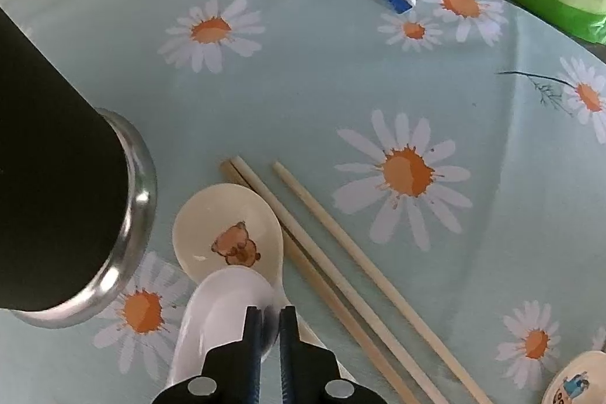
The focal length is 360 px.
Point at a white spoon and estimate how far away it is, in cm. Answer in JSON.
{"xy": [223, 226], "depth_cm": 14.7}
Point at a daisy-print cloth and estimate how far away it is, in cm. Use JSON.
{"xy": [486, 160], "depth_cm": 15.1}
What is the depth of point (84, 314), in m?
0.149
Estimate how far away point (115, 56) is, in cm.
18.6
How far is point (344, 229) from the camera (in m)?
0.150
